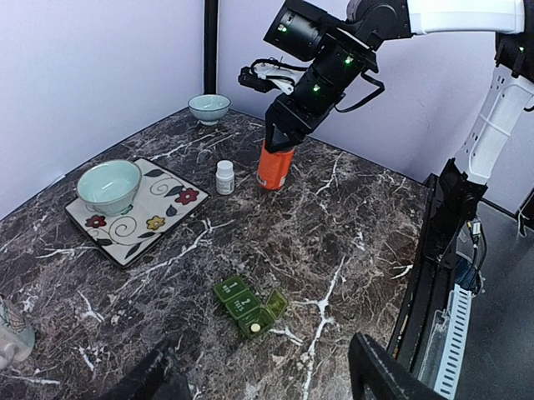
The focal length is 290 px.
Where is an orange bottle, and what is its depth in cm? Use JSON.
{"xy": [273, 170], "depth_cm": 47.7}
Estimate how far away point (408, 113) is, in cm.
61.5
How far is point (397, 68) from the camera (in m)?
0.57
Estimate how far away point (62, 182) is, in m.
0.53
